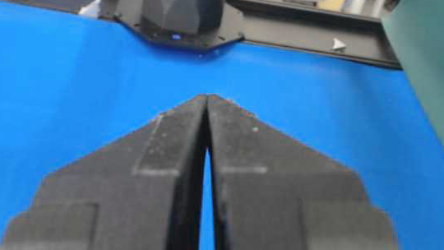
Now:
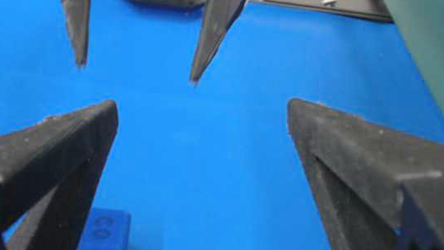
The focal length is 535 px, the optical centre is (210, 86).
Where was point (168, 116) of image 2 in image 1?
hidden
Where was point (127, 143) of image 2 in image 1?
hidden
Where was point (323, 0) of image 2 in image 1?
[333, 46]
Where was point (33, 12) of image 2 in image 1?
[53, 50]
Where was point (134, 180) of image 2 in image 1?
hidden
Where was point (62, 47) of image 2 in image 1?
[81, 84]
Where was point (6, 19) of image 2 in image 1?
[27, 56]
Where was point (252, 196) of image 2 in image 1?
hidden
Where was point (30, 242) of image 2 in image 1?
on the gripper
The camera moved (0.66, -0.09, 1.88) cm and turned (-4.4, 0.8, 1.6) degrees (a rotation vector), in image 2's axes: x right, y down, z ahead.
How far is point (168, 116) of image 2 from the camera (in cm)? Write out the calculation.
In image 1: hidden, so can't triangulate
Estimated depth ≈ 57.9 cm
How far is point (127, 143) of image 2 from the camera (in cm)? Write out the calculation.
In image 1: hidden, so can't triangulate
Estimated depth ≈ 53.5 cm
